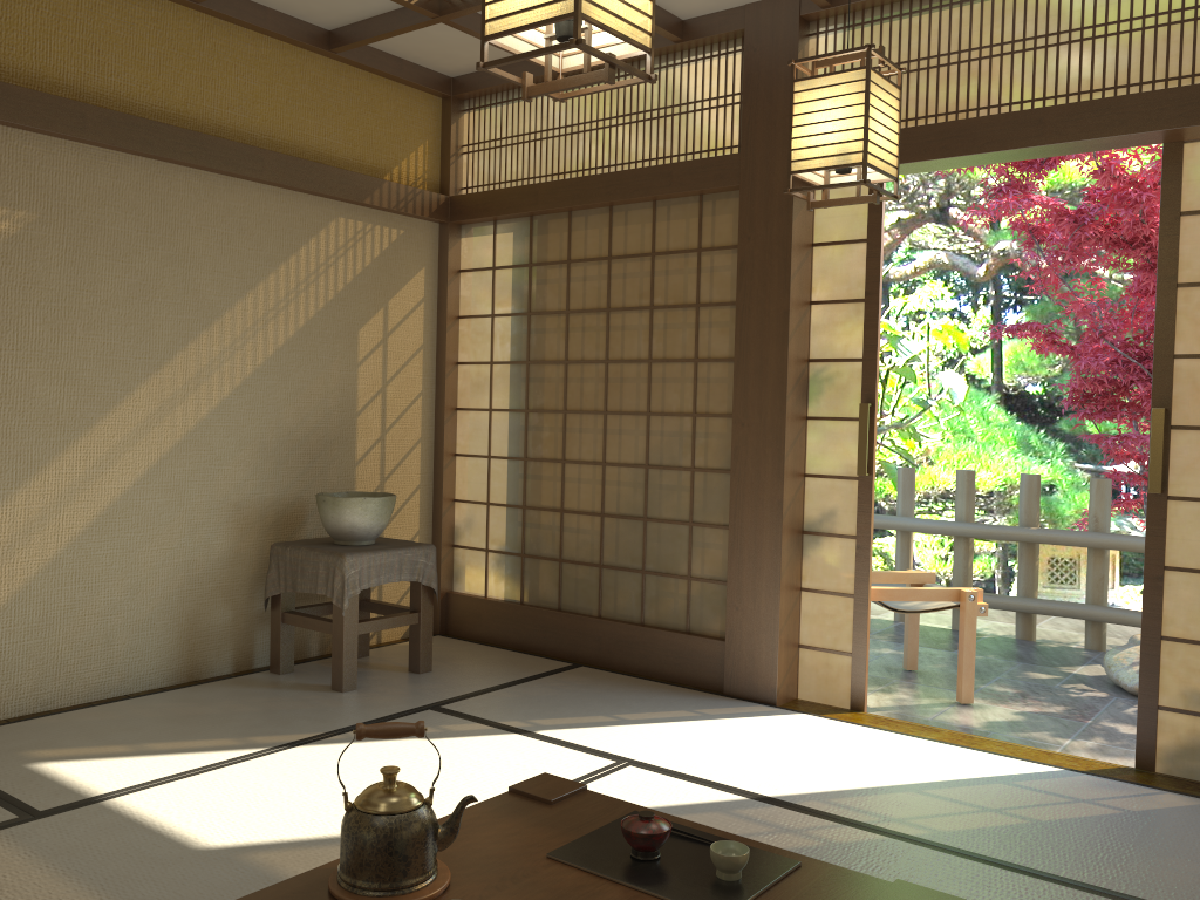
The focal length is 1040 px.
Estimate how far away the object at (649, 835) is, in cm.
203.2
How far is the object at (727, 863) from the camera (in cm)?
195.4
